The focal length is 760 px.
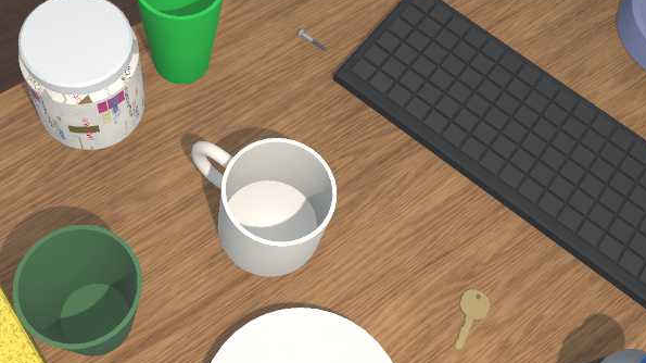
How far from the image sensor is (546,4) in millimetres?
732

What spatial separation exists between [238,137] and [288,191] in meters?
0.064

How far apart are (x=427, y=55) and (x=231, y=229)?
0.252 m

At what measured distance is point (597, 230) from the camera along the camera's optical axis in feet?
2.057

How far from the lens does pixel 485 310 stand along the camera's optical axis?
601 mm

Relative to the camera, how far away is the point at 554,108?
0.666 m

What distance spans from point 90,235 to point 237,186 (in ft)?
0.450

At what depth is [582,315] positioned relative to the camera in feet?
2.017

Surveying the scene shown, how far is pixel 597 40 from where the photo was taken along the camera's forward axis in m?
0.724

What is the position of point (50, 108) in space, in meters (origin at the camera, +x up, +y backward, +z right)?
(0.053, -0.539, -0.198)

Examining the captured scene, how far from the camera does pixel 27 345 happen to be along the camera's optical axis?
1.656ft

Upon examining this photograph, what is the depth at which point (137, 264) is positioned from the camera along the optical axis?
478 millimetres

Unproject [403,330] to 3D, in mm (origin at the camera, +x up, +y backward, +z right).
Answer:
(-114, -587, 61)

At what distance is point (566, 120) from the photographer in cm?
66.7

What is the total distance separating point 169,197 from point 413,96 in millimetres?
224

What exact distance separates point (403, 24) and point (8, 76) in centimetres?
114.9

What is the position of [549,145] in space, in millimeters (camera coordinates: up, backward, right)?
(31, -655, 192)
